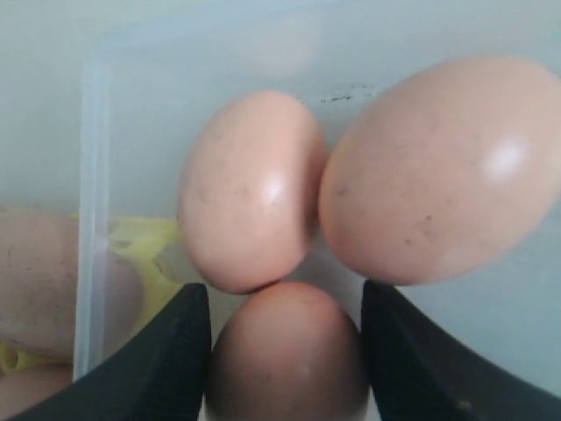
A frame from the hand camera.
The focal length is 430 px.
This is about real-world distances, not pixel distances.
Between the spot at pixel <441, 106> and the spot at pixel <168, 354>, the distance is 0.07 meters.
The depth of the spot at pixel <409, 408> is 0.08 meters.
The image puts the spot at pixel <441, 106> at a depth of 0.08 meters.
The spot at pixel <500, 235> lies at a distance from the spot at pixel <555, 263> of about 0.05 meters.
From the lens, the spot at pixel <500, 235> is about 0.08 meters away.
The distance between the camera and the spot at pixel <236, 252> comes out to 0.10 meters.
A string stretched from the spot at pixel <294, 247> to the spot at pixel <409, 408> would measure 0.04 meters.
